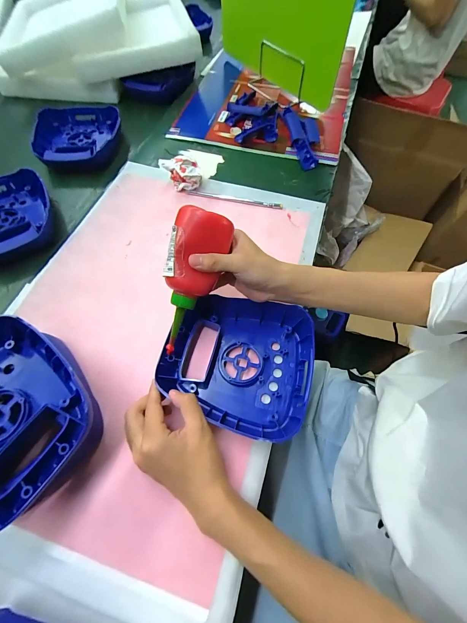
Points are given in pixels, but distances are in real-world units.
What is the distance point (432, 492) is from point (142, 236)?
515mm

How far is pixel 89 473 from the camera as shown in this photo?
315 mm

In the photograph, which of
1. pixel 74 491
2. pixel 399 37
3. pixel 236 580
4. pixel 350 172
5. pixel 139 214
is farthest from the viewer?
pixel 399 37

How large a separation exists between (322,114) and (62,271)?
2.156 feet

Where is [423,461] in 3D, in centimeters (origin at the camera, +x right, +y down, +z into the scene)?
(22.0, 17.3, 32.5)

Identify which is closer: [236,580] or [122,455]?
[236,580]

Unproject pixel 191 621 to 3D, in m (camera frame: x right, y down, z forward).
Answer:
(-0.039, 0.284, 0.258)

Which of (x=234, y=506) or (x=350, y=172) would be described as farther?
(x=350, y=172)

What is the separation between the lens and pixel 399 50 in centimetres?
114.1

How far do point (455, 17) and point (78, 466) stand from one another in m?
1.785

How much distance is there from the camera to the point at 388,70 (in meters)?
1.181

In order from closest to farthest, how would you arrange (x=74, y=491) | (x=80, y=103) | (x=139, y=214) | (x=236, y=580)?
(x=236, y=580) < (x=74, y=491) < (x=139, y=214) < (x=80, y=103)

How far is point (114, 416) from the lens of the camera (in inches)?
13.32

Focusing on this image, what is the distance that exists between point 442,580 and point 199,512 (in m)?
0.221

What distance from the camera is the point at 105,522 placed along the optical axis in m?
0.290

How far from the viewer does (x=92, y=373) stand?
1.188 feet

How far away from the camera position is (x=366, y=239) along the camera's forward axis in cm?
106.3

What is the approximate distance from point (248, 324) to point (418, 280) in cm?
22.8

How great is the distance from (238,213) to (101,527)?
48.1cm

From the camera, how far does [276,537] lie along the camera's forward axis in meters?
0.264

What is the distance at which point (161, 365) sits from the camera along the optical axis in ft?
1.114

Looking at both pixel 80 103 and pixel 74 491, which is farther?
pixel 80 103

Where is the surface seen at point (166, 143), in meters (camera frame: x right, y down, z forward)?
(-0.144, -0.359, 0.602)
